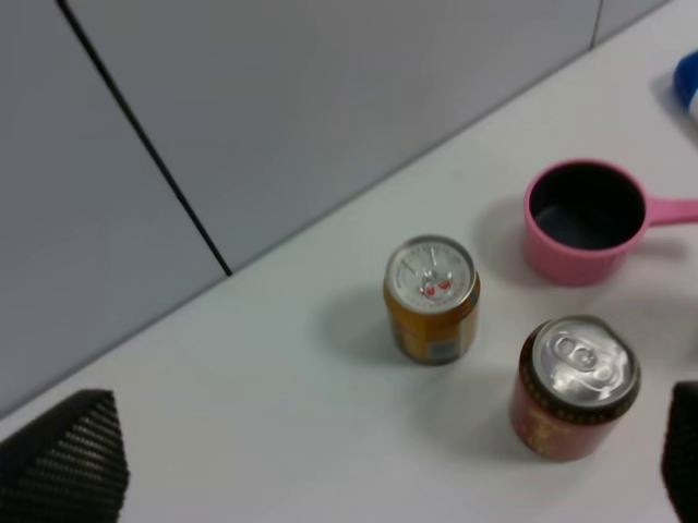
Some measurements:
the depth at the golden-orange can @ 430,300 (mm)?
403 mm
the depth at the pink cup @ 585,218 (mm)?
512 mm
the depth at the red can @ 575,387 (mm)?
353 mm
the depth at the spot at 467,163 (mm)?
569 mm
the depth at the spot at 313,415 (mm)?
459 mm
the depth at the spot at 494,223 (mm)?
532 mm
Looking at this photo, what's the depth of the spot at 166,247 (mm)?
470 mm
